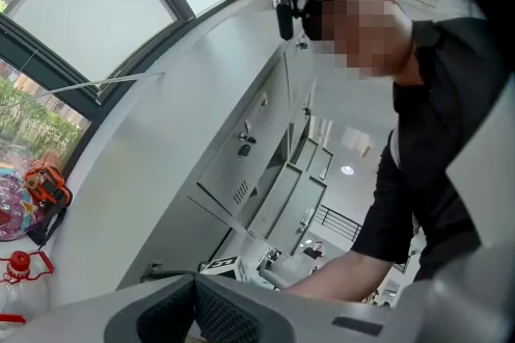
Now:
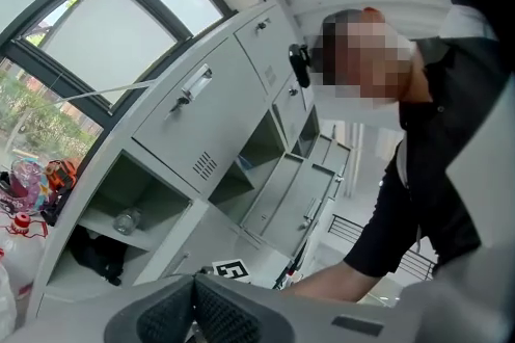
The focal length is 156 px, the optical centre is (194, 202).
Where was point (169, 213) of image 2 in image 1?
hidden
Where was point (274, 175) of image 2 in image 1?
[277, 182]
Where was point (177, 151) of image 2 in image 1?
[227, 186]
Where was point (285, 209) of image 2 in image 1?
[285, 216]
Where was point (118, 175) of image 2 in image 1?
hidden
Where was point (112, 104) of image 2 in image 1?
[101, 91]
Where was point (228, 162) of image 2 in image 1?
[255, 184]
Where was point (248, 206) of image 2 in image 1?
[253, 211]
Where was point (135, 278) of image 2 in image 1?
hidden
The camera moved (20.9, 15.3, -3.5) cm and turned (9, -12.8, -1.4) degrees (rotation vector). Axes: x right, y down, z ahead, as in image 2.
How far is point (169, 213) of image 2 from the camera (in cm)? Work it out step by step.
Match in image 1: hidden, so can't triangulate
Estimated depth ≈ 55.2 cm
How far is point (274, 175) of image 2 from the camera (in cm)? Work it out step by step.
Match in image 1: (277, 182)
Lens distortion: too large to triangulate
Estimated depth ≈ 68.1 cm
